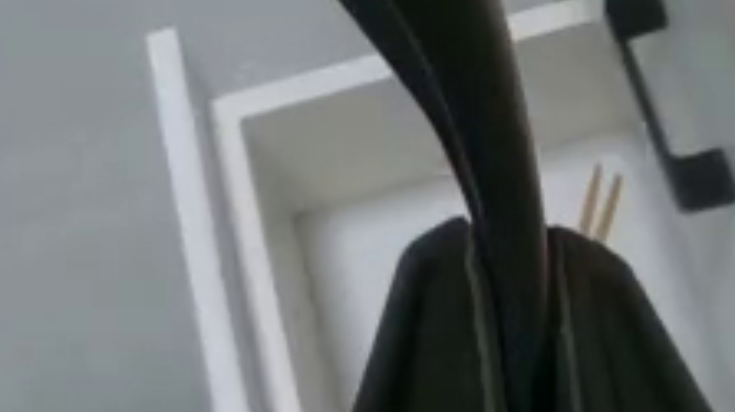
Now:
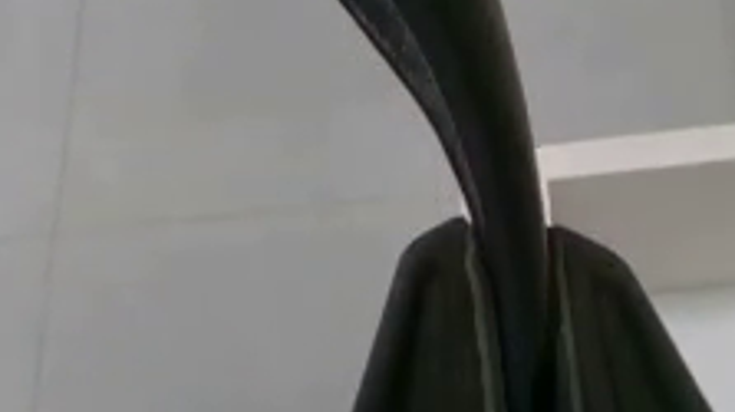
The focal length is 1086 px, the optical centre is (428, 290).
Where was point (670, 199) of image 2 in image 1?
[333, 118]
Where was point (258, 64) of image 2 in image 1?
[36, 70]
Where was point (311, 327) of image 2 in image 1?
[123, 296]
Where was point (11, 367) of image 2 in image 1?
out of view
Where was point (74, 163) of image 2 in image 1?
out of view
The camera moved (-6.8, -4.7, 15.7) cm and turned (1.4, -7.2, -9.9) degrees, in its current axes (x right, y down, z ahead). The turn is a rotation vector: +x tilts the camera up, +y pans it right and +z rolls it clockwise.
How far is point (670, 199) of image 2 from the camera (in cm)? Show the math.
Match in image 1: (333, 118)
Lens distortion: small
Without the rotation = (333, 118) rotated by (-1.4, 7.2, 9.9) degrees = (498, 143)
Disparity in x = 498 − 670 = -172 px
Pixels from centre = 498 − 428 = 70 px
Depth = (focal length × move right − pixels from centre × move ahead) / disparity = (1086 × (-6.8) − 70 × 15.7) / (-172) = (-7384.8 − 1099) / (-172) = -8483.8 / (-172) = 49.3 cm
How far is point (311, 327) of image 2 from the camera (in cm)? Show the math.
Match in image 1: (123, 296)
Lens distortion: small
Without the rotation = (123, 296) rotated by (-1.4, 7.2, 9.9) degrees = (266, 282)
Disparity in x = 266 − 311 = -45 px
Pixels from centre = 266 − 428 = -162 px
Depth = (focal length × move right − pixels from centre × move ahead) / disparity = (1086 × (-6.8) − (-162) × 15.7) / (-45) = (-7384.8 − (-2543.4)) / (-45) = -4841.4 / (-45) = 107.6 cm
